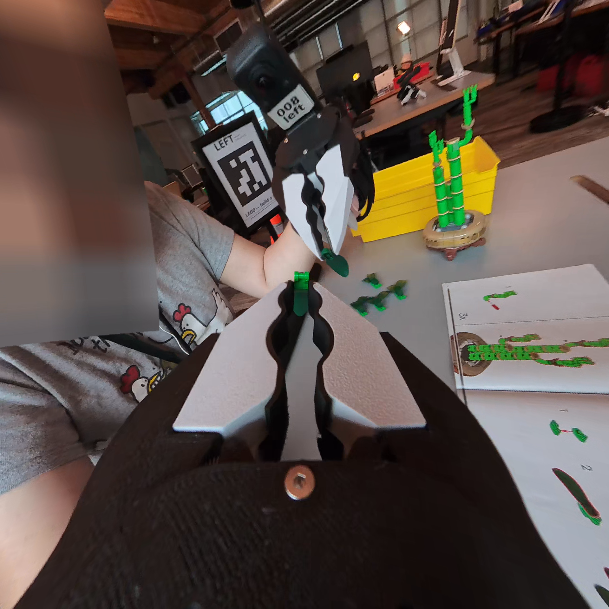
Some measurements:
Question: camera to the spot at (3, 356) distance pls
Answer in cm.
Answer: 25.4cm

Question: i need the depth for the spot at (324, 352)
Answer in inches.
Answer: 4.1in

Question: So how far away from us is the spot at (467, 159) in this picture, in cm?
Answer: 62.3cm

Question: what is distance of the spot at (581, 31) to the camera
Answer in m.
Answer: 2.393m

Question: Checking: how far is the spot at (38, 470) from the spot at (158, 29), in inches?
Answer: 256.6in

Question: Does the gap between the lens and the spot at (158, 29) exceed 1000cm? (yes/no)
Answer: no

